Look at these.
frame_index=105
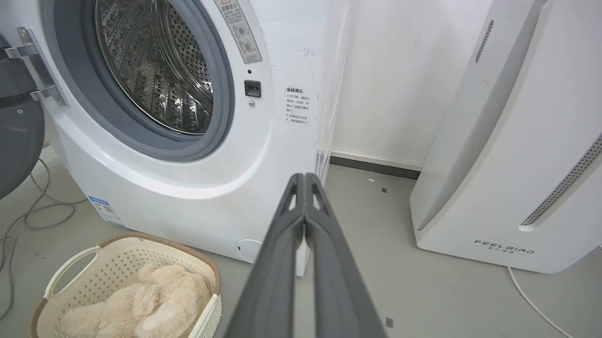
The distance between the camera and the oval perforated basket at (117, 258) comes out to 20.5 in.
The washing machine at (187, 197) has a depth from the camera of 19.3 in.
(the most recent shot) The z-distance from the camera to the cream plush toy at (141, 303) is 16.2 in.
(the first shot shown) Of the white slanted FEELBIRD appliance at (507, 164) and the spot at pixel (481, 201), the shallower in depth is the white slanted FEELBIRD appliance at (507, 164).
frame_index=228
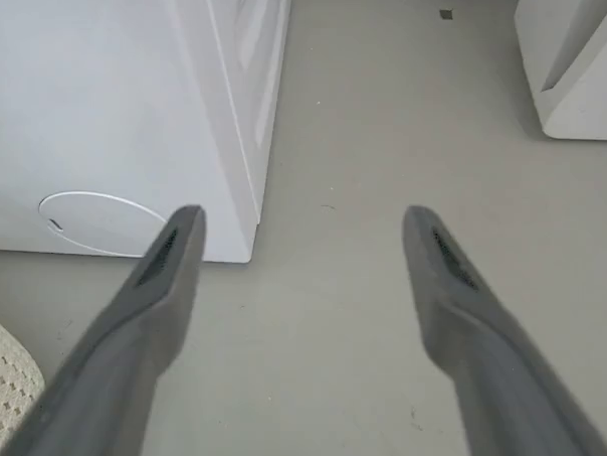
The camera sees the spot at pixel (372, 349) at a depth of 18.0 in.
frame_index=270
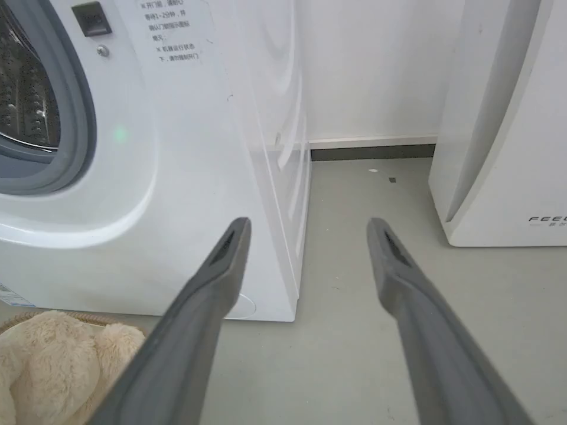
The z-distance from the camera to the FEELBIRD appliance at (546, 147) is 14.8 in.
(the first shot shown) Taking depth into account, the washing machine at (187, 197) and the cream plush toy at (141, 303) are 8.2 in apart.
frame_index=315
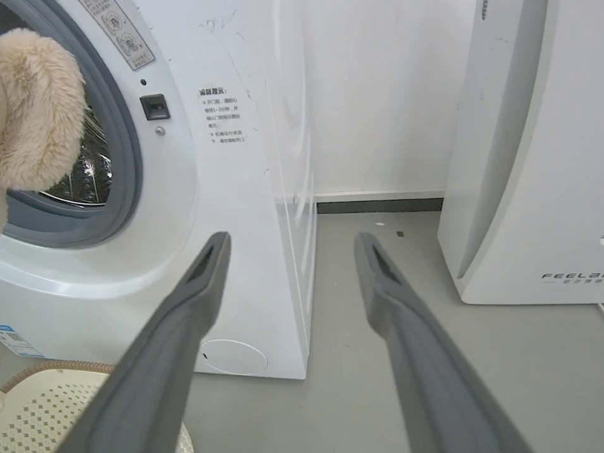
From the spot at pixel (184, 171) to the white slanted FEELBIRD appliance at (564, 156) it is 18.8 in.
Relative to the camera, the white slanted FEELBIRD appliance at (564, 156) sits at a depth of 16.2 in.
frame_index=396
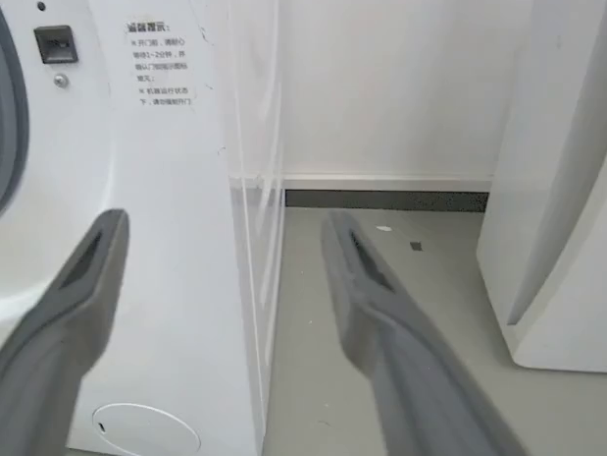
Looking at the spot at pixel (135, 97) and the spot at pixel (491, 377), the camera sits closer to the spot at pixel (135, 97).
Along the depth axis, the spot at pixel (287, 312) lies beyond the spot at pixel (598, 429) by 5.2 in.
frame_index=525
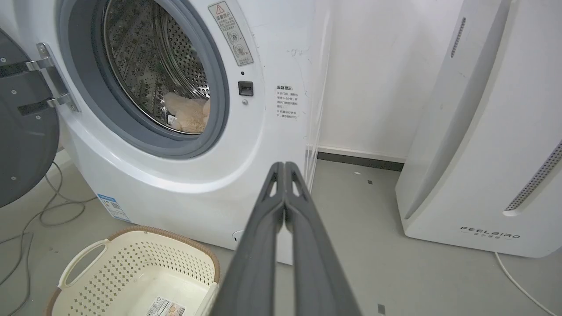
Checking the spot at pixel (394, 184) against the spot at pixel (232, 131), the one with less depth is the spot at pixel (232, 131).
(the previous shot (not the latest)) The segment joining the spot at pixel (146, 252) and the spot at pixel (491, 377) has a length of 20.2 in.
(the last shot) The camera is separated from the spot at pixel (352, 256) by 24.4 in.
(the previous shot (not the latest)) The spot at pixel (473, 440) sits 2.7 in from the camera.
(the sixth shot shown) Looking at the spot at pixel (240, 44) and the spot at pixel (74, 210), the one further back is the spot at pixel (74, 210).
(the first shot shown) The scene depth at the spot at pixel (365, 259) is 25.8 in.
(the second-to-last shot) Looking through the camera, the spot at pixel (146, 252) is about 13.1 in away.
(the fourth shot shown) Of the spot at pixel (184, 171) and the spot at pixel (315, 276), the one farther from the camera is the spot at pixel (315, 276).
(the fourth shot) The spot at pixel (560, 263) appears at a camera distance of 21.1 in.
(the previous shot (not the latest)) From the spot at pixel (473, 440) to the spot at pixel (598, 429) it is 26.3 in.
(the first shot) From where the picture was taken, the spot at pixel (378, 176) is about 37.5 in away.
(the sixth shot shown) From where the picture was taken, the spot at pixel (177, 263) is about 21.4 in away.
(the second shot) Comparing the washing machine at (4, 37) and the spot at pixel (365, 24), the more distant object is the spot at pixel (365, 24).
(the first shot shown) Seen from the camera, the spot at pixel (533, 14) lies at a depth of 12.9 in.
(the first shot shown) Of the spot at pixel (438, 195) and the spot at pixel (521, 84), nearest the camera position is the spot at pixel (521, 84).
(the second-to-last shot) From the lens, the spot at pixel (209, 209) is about 12.1 in away.
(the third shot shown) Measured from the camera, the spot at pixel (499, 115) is 15.8 in away.
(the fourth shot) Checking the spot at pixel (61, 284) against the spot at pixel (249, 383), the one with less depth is the spot at pixel (61, 284).
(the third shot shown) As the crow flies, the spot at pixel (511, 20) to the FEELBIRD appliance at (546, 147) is 7.1 in.
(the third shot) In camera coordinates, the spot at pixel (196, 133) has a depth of 10.1 in.
